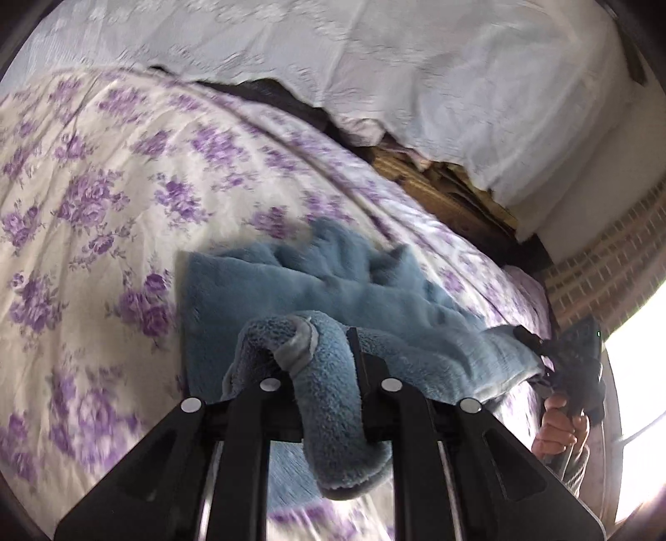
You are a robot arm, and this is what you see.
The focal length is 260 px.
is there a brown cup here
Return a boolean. False
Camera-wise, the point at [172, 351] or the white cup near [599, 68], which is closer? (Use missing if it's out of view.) missing
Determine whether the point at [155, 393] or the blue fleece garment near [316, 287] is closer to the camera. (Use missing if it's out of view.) point at [155, 393]
